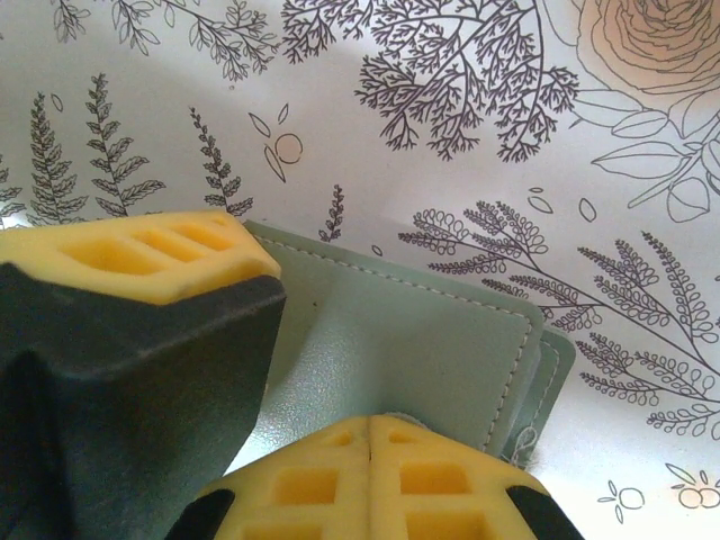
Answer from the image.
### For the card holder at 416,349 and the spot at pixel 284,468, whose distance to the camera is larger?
the card holder at 416,349

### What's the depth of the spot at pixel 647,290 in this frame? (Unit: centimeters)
9.9 centimeters

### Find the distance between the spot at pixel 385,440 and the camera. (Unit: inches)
3.1 inches

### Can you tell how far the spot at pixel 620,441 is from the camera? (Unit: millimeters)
105 millimeters

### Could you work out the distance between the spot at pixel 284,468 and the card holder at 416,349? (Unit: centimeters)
3.7 centimeters

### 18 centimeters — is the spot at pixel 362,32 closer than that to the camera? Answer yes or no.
yes

